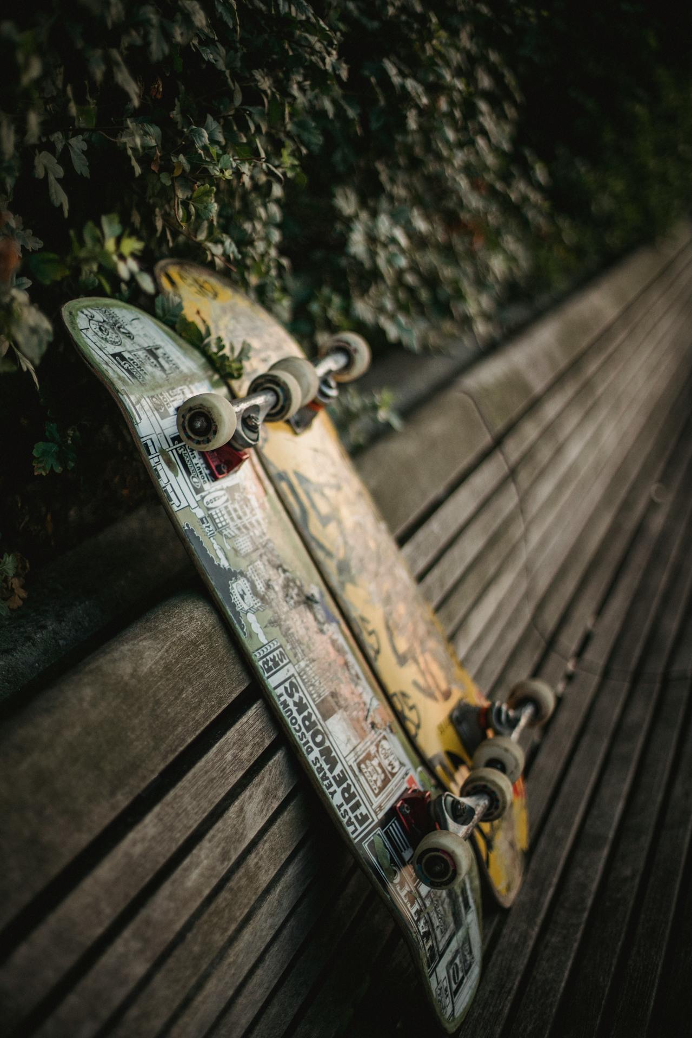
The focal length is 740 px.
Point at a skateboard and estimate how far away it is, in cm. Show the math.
Pixel: (370, 566)
Edges: (193, 265), (520, 882)
Apparent size = sqrt((520 - 193)^2 + (882 - 265)^2) = 698 px
True size ≈ 76.6 cm
Distance = focal length * true size / apparent size = 740 * 76.6 / 698 = 81.2 cm
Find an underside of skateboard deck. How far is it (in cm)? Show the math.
Pixel: (286, 636)
Edges: (105, 299), (473, 989)
Apparent size = sqrt((473 - 105)^2 + (989 - 299)^2) = 782 px
True size ≈ 71.6 cm
Distance = focal length * true size / apparent size = 740 * 71.6 / 782 = 67.8 cm
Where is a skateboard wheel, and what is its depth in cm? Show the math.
Pixel: (442, 859)
Edges: (418, 878), (465, 840)
Apparent size = sqrt((465 - 418)^2 + (878 - 840)^2) = 60 px
True size ≈ 5.2 cm
Distance = focal length * true size / apparent size = 740 * 5.2 / 60 = 64.1 cm
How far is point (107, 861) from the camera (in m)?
0.503
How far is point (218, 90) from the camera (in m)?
0.734
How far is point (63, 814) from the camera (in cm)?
49.1
